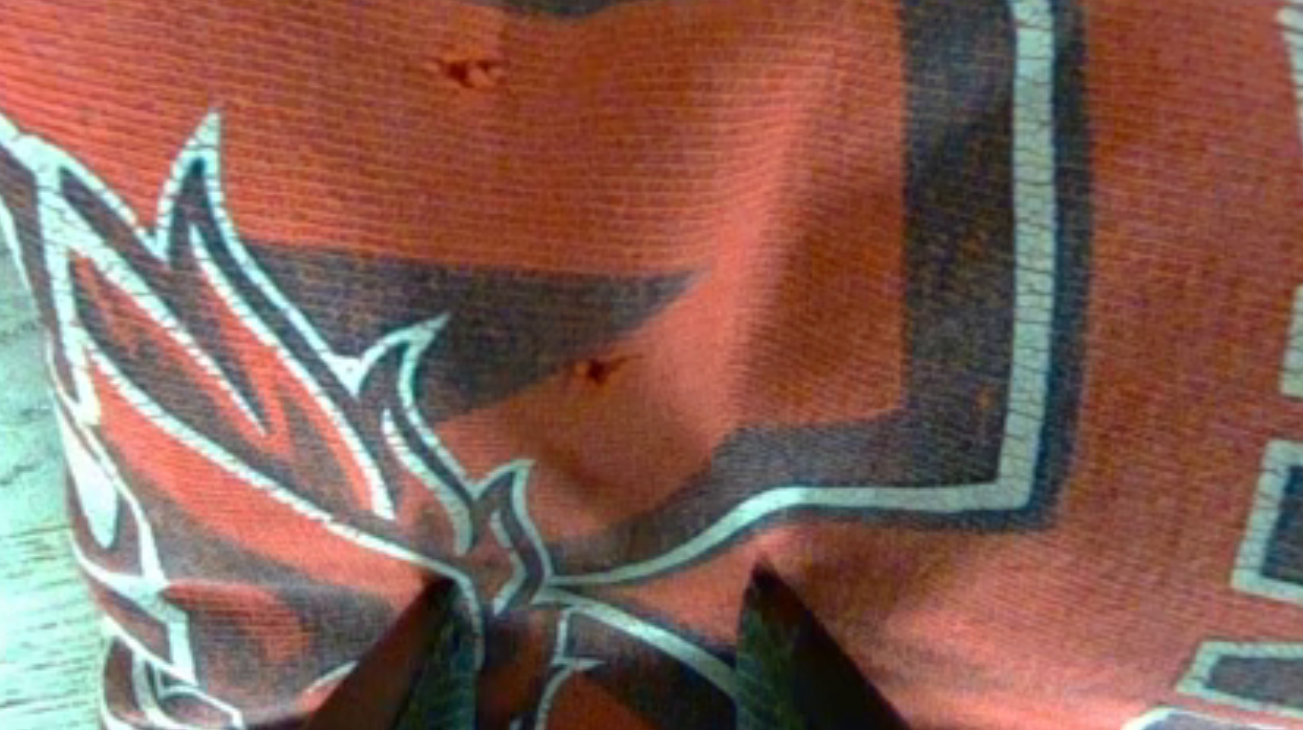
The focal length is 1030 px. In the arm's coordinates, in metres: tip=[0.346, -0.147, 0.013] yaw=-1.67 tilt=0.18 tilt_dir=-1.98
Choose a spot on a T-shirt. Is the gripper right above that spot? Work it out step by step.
T-shirt: at (845, 162)
Spot straight below the gripper: (604, 633)
Error right in the image ≈ 0.015 m
Error up in the image ≈ 0.049 m
Image right, in the arm's axes = (cos(yaw), sin(yaw)) = (cos(-1.67), sin(-1.67)) = (-0.099, -0.995)
Image up, in the arm's axes = (-sin(yaw), cos(yaw)) = (0.995, -0.099)
Move = error right · image right + error up · image up = 0.015 · (-0.099, -0.995) + 0.049 · (0.995, -0.099) = (0.047, -0.020) m
Target = tip + move = (0.346, -0.147) + (0.047, -0.020) = (0.393, -0.167) m
Length of the move = √(0.047² + (-0.020)²) = 0.051 m
Lined up (within 0.02 m)? 0.051 ≥ 0.02, so no
